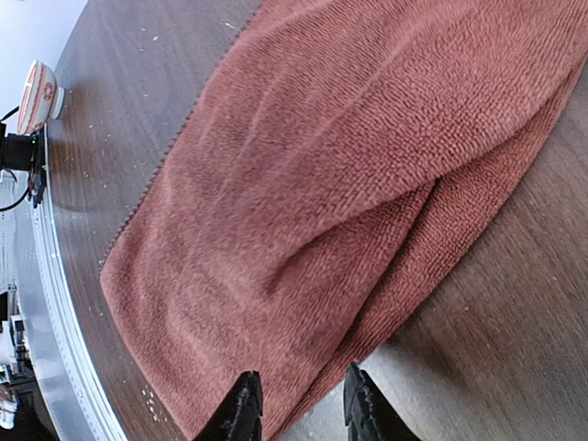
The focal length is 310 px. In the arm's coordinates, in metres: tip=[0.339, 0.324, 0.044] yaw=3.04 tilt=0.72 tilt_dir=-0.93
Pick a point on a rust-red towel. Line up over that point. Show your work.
Rust-red towel: at (360, 133)
Where the gripper would land: (326, 368)
Error right in the picture ≈ 0.022 m
Error up in the picture ≈ 0.078 m
Picture right, in the arm's axes = (cos(yaw), sin(yaw)) = (cos(3.04), sin(3.04)) = (-0.995, 0.101)
Picture up, in the arm's axes = (-sin(yaw), cos(yaw)) = (-0.101, -0.995)
Move = error right · picture right + error up · picture up = 0.022 · (-0.995, 0.101) + 0.078 · (-0.101, -0.995) = (-0.030, -0.075) m
Target = tip + move = (0.339, 0.324) + (-0.030, -0.075) = (0.309, 0.249) m
Distance to move = √((-0.030)² + (-0.075)²) = 0.081 m
Lined up before the move (within 0.02 m)? 0.081 ≥ 0.02, so no
